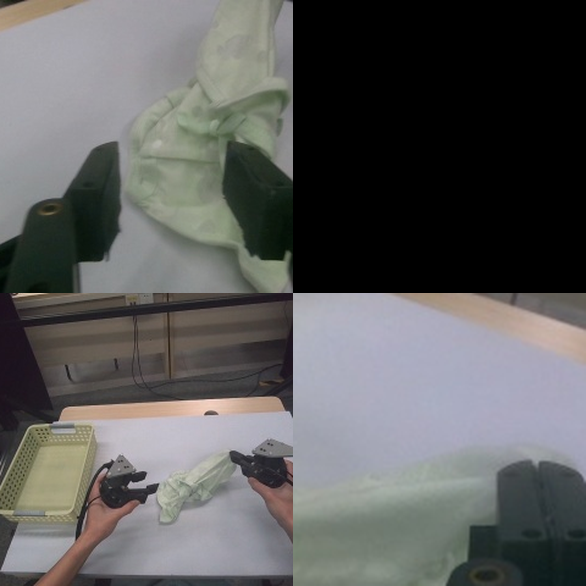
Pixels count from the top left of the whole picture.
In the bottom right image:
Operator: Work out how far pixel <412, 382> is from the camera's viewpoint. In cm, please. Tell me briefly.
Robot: Seen from the camera, pixel <412, 382> lies at a depth of 34.9cm.
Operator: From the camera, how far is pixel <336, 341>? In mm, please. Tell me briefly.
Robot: Relative to the camera, pixel <336, 341> sits at a depth of 402mm.
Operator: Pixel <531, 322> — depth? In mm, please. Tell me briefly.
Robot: In this image, the depth of pixel <531, 322> is roughly 480mm.
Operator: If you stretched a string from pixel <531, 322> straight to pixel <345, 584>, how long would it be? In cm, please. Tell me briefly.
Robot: A string stretched from pixel <531, 322> to pixel <345, 584> would measure 40.4cm.
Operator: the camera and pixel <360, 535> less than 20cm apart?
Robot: yes
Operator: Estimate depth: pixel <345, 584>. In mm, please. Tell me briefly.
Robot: In this image, the depth of pixel <345, 584> is roughly 129mm.
